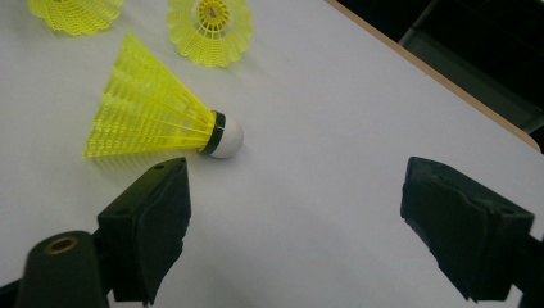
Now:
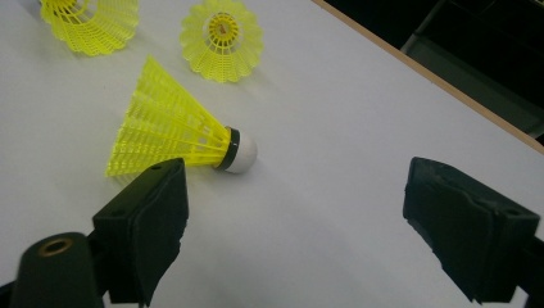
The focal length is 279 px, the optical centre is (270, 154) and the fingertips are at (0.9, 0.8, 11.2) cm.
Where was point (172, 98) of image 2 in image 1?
[153, 77]
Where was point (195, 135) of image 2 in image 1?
[178, 117]
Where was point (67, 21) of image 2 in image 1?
out of view
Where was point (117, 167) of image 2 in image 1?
[94, 147]
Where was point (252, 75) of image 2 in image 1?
[241, 60]
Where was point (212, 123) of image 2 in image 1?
[196, 106]
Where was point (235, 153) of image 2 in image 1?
[220, 137]
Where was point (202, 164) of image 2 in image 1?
[186, 148]
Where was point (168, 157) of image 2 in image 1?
[149, 139]
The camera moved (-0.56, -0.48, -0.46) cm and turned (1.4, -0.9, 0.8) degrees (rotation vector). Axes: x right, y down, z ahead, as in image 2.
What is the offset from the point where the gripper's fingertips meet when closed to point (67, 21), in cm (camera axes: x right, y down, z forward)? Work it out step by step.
Match in image 1: out of view, so can't triangulate
Depth by eye ≈ 20.8 cm
Right of the camera ≈ -15.3 cm
Down from the camera ≈ -10.1 cm
From the fingertips = (right, down, depth) − fingertips = (-15.3, -10.1, 20.8) − (0.9, 0.8, 11.2) = (-16.2, -10.9, 9.6) cm
If I closed now, would that point be between the fingertips? no
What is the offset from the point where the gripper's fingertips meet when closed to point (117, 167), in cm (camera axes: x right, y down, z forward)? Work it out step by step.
Match in image 1: (94, 147)
Lens distortion: small
With the camera's turn undone = (94, 147) rotated by (-1.4, 0.9, -0.8) degrees = (100, 156)
Disparity in x = 100 − 117 = -17 px
Pixels from centre = 100 − 270 = -170 px
Depth = (focal length × move right − pixels from centre × move ahead) ÷ disparity = (279 × (-0.56) − (-170) × (-0.46)) ÷ (-17) = (-156.24 − 78.2) ÷ (-17) = -234.44 ÷ (-17) = 13.8 cm
Right of the camera = (x − centre x) × depth ÷ focal length = (117 − 270) × 13.8 ÷ 279 = -7.6 cm
Down from the camera = (y − centre y) × depth ÷ focal length = (167 − 154) × 13.8 ÷ 279 = 0.6 cm
From the fingertips = (right, down, depth) − fingertips = (-7.6, 0.6, 13.8) − (0.9, 0.8, 11.2) = (-8.5, -0.2, 2.6) cm
If I closed now, would that point be between the fingertips? no
